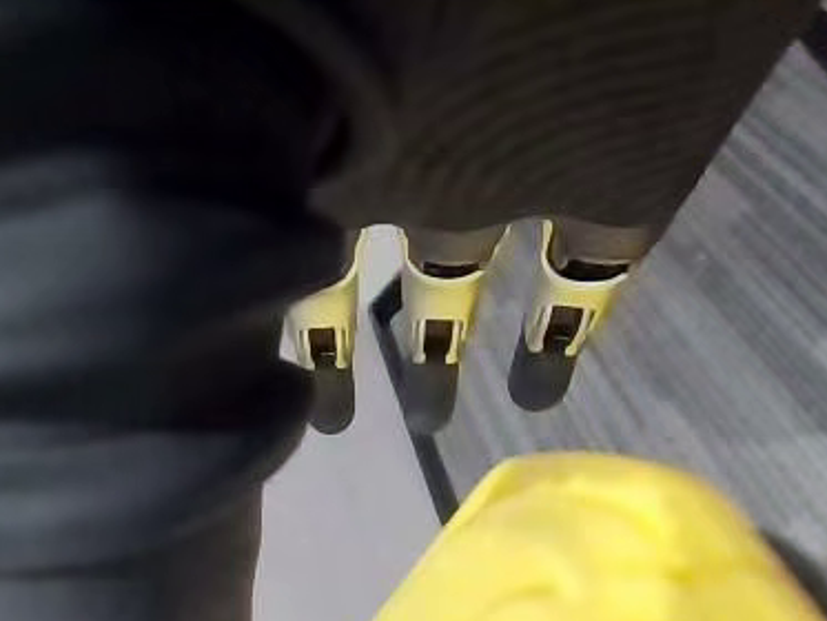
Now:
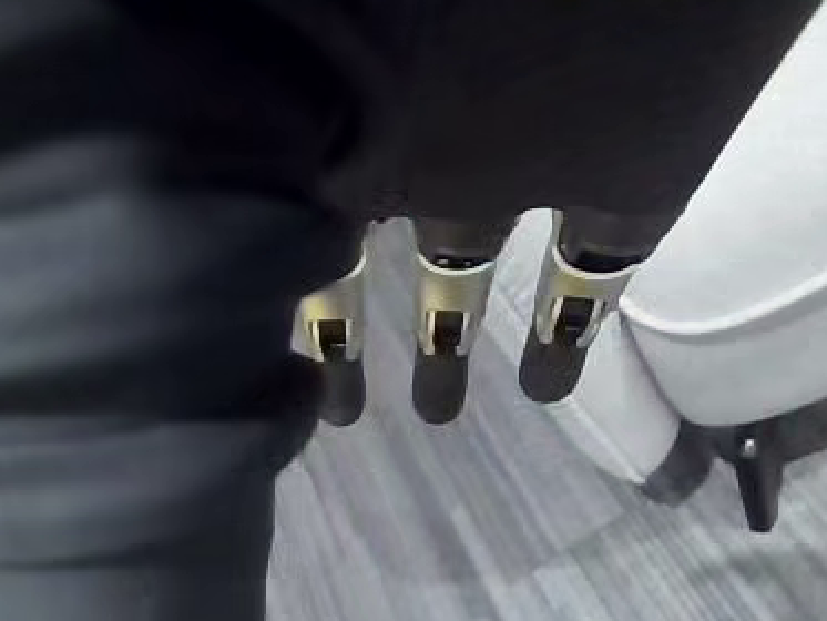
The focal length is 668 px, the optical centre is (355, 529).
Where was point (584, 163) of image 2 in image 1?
on the gripper
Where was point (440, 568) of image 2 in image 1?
[800, 420]
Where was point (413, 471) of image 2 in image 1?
[742, 310]
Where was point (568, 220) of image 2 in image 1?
on the gripper
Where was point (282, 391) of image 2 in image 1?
on the gripper
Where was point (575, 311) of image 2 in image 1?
on the gripper
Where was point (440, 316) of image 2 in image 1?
on the gripper
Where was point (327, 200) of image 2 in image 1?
on the gripper
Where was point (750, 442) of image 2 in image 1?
out of view
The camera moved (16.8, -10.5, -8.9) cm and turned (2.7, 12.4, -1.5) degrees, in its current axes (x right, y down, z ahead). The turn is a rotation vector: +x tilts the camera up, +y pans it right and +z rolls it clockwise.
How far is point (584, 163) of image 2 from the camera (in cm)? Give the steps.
Match in image 1: it moves with the camera, so can't triangulate
Estimated depth ≈ 7.8 cm
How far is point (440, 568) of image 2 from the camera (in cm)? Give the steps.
Match in image 1: (800, 420)
Lens distortion: small
Corrected for the turn = (800, 420) rotated by (-2.7, -12.4, 1.5) degrees = (615, 471)
Disparity in x = 615 - 440 = 175 px
Pixels from centre = 615 - 355 = 260 px
Depth = (focal length · move right - pixels from centre · move ahead) / disparity = (668 · 16.8 - 260 · (-8.9)) / 175 = (11222.4 - (-2314)) / 175 = 13536.4 / 175 = 77.4 cm
